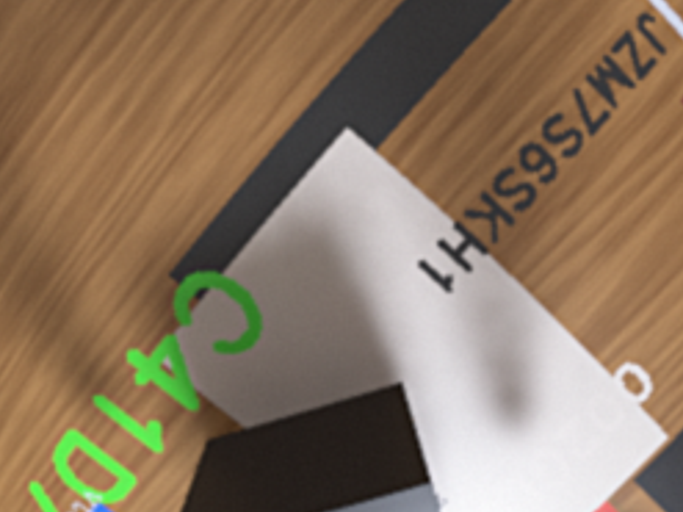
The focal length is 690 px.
Measured from the camera, point (64, 59) is 16 cm away.
In this image, the depth of point (9, 203) is roughly 17 cm.
Point (659, 195) and point (305, 51) sit about 10 cm from each other.
The estimated depth of point (109, 26) from the camera is 16 cm.
